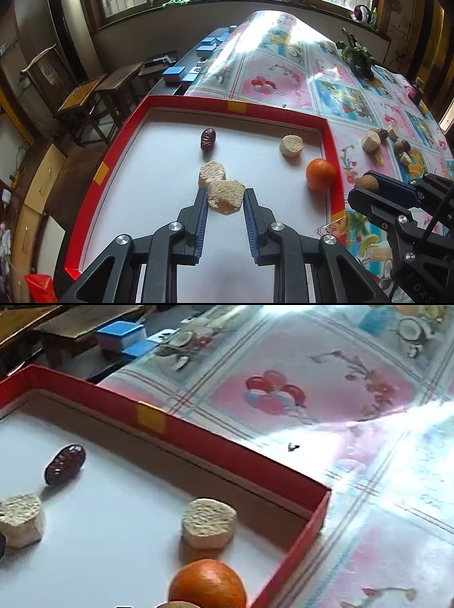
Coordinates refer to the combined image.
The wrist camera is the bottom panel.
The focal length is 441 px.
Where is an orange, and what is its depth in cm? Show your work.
Position in the image: (208, 584)
Edges: (176, 573), (248, 602)
Size in pixels = √((248 − 176)² + (602 − 573)²) = 78 px
True size ≈ 3.2 cm
Distance from the camera = focal length × true size ÷ size in pixels = 441 × 3.2 ÷ 78 = 18.1 cm
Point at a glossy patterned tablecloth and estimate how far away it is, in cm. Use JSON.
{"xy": [379, 448], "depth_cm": 27.2}
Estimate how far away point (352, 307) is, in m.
0.34
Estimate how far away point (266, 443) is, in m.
0.29
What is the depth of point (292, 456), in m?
0.28
